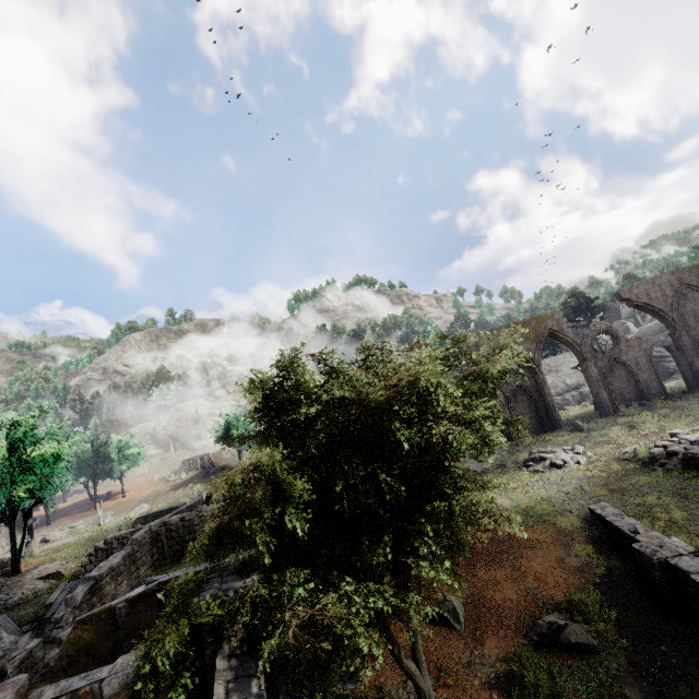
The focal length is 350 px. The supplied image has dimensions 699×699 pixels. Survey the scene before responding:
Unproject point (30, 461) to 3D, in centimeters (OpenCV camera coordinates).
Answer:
(-2255, 790, 2467)

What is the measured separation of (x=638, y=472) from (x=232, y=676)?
69.8 feet

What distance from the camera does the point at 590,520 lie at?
51.1 feet

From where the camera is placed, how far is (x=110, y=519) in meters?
42.0

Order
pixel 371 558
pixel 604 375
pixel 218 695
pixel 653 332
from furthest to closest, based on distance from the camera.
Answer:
pixel 653 332
pixel 604 375
pixel 371 558
pixel 218 695

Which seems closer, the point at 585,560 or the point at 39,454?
the point at 585,560

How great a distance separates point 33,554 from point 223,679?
112 feet

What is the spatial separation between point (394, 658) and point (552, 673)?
4.38 m

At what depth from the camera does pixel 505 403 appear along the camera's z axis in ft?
98.3

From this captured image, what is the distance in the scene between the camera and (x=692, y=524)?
13594 millimetres

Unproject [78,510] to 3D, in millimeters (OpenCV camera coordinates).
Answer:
(-41134, 24415, 52969)

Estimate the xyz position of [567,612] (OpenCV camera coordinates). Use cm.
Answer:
(699, 843, 1121)

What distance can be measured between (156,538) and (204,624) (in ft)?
58.8

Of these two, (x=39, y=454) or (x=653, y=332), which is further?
(x=653, y=332)

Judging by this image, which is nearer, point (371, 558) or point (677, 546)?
point (371, 558)

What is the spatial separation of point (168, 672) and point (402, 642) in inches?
337

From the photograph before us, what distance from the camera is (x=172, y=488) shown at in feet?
173

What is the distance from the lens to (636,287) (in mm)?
30312

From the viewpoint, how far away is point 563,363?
146ft

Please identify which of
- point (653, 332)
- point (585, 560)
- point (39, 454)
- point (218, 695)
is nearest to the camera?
point (218, 695)

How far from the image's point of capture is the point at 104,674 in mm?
6637

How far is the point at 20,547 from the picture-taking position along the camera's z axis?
932 inches

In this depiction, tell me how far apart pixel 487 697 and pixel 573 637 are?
9.86 feet
